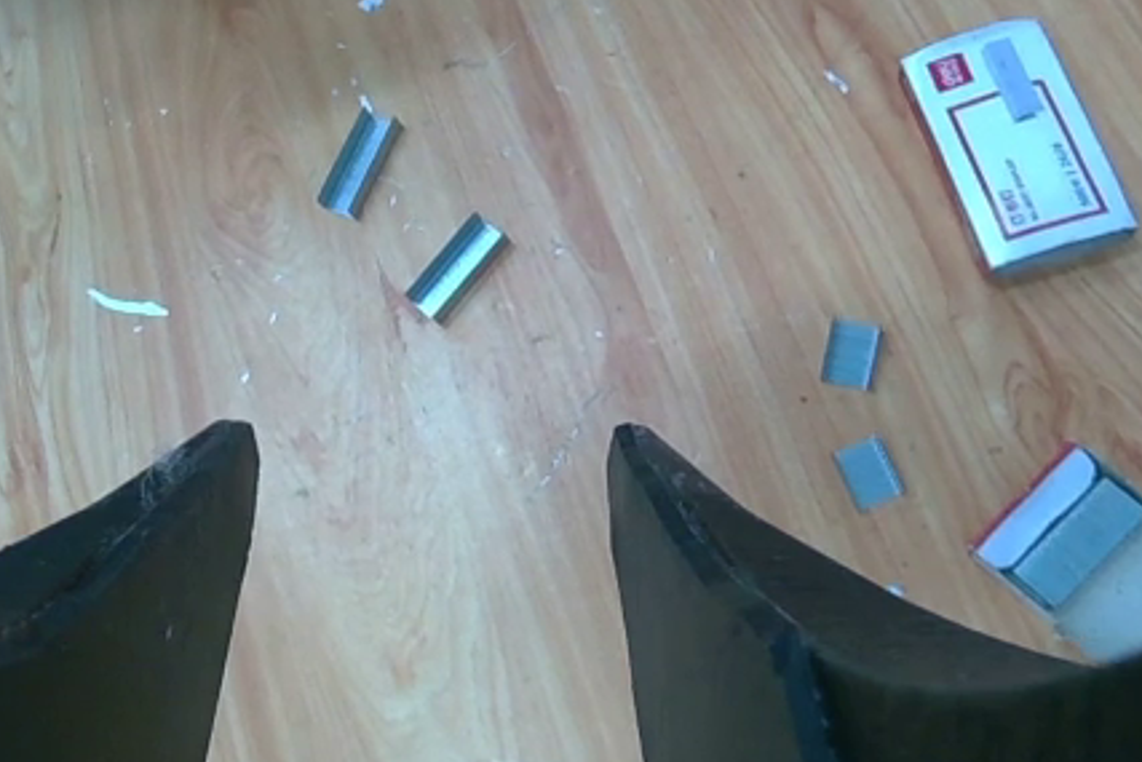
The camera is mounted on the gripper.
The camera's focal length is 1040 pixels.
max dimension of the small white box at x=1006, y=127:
7.1 cm
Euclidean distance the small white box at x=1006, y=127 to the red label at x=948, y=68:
2.4 cm
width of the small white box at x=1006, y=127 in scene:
4.0 cm
